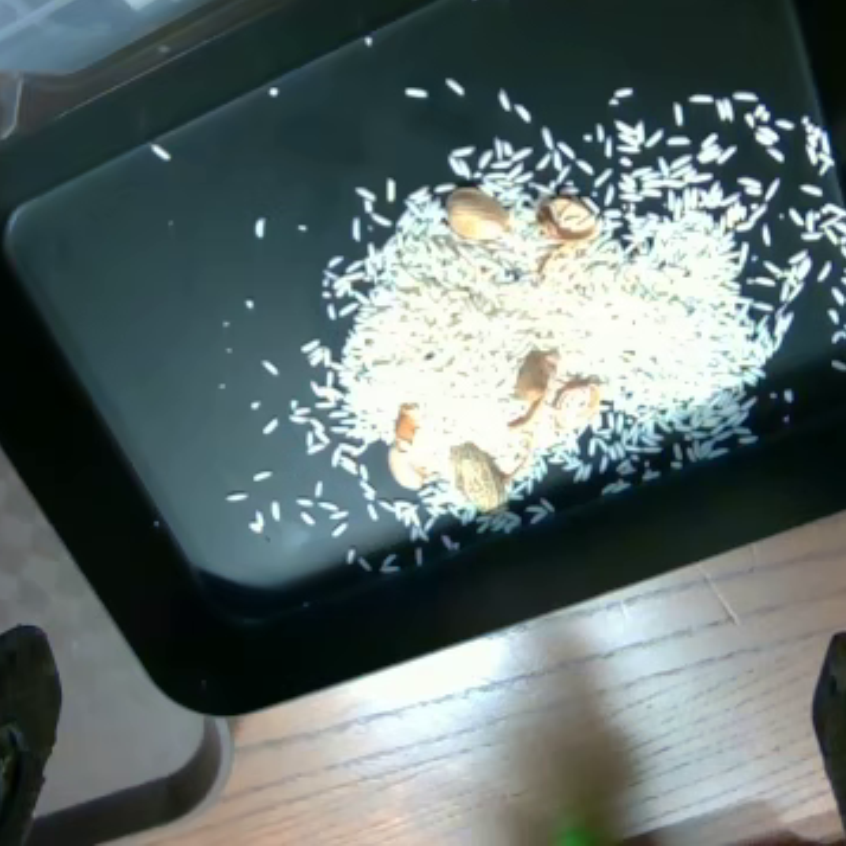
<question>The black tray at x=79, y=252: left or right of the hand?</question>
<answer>left</answer>
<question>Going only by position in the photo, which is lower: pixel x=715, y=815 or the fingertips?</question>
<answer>pixel x=715, y=815</answer>
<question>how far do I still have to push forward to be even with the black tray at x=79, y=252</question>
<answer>about 0.172 m</answer>
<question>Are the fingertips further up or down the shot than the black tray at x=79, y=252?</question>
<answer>down</answer>
